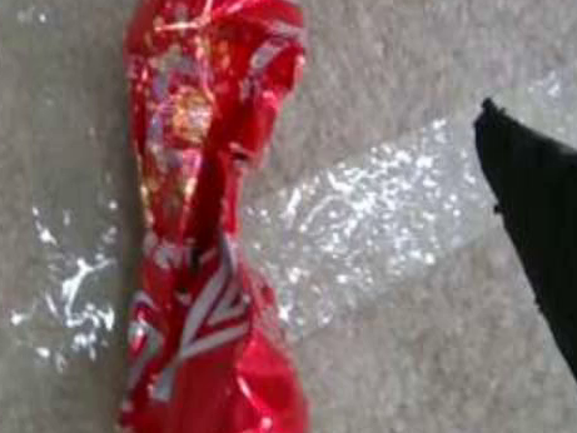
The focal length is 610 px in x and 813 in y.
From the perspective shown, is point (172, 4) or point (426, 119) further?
point (426, 119)

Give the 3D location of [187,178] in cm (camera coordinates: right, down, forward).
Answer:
(-3.1, -0.9, 18.4)

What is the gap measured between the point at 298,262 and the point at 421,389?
67 mm

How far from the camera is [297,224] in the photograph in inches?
9.64

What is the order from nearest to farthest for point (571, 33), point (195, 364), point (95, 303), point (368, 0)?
1. point (195, 364)
2. point (95, 303)
3. point (368, 0)
4. point (571, 33)

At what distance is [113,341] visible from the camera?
0.671 feet

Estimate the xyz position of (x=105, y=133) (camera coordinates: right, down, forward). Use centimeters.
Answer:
(-6.5, -2.2, 20.9)

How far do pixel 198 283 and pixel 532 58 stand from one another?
208 mm

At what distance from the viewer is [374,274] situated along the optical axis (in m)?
0.261

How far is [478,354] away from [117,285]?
159mm

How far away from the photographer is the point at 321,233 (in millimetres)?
250

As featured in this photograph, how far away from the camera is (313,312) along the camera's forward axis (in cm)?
24.5

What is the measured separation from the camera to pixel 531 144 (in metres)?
0.115

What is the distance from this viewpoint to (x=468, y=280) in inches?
11.18

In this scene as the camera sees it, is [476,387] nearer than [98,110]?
No

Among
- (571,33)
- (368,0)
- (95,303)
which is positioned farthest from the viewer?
(571,33)

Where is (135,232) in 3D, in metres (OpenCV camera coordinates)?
(-0.054, 0.004, 0.211)

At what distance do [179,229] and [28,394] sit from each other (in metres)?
0.065

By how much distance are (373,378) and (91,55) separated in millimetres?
144

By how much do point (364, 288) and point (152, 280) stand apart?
3.96 inches

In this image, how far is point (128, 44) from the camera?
0.602 ft

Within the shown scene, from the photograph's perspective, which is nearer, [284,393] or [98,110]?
[284,393]

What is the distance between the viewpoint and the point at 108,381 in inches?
8.00
